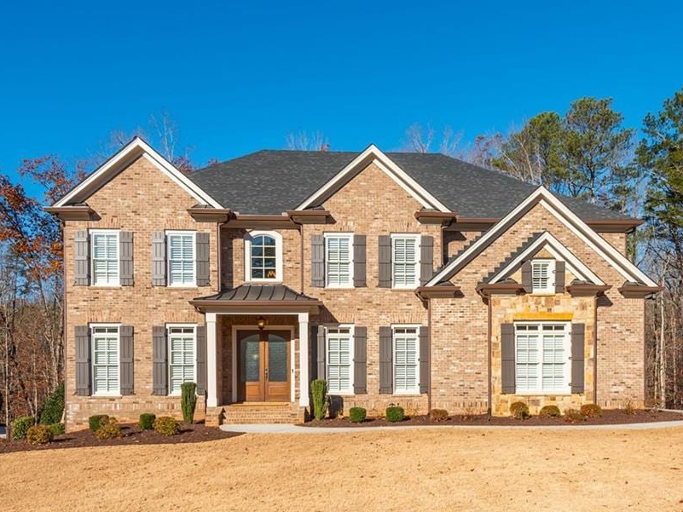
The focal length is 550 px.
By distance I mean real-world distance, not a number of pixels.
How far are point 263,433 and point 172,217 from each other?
767cm

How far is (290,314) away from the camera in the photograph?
60.4 ft

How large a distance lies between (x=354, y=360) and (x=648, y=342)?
23089 mm

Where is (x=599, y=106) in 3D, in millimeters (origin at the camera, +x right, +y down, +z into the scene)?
(16107, -9334, 33461)

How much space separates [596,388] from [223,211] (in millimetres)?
13440

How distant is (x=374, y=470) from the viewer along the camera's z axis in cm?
1117

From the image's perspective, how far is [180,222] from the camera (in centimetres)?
1847

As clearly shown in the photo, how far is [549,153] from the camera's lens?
3498cm

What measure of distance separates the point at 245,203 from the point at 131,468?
32.3 feet

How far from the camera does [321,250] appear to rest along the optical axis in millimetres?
18642

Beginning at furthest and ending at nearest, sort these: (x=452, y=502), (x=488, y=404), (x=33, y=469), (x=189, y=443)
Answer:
(x=488, y=404)
(x=189, y=443)
(x=33, y=469)
(x=452, y=502)

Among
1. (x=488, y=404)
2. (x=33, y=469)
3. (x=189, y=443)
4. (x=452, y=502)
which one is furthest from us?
(x=488, y=404)

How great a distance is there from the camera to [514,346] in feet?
57.4

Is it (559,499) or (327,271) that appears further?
(327,271)

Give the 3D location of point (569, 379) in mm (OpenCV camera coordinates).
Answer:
(7357, 3994, 17428)

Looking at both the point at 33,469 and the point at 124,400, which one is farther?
the point at 124,400

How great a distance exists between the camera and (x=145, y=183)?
18.5 metres

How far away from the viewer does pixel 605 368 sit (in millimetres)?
17648

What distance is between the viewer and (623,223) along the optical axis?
1943 cm

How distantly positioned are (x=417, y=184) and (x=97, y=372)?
12.2 meters

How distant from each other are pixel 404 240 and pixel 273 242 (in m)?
4.57

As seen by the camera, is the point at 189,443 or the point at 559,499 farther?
the point at 189,443

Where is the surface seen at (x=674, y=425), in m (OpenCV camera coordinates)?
(9.63, 4.92, 15.47)
